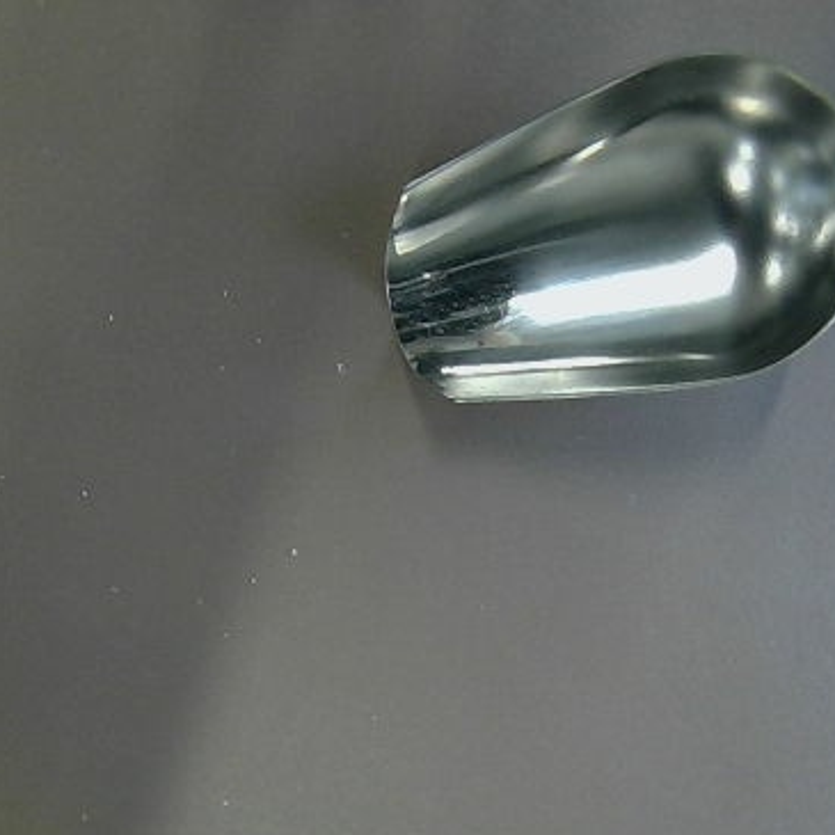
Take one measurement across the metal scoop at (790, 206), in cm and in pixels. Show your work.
Real size ≈ 8.3 cm
Opposite edges: (731, 58), (834, 317)
Size in the image = √((834 − 731)² + (317 − 58)²) = 279 px
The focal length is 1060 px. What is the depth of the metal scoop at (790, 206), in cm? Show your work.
Distance = focal length × real size / size in the image = 1060 × 8.3 / 279 = 31.5 cm
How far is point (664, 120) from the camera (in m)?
0.321
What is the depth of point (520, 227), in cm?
32.8
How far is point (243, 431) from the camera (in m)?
0.348
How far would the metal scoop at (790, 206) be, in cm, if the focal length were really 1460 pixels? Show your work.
Distance = focal length × real size / size in the image = 1460 × 8.3 / 279 = 43.4 cm
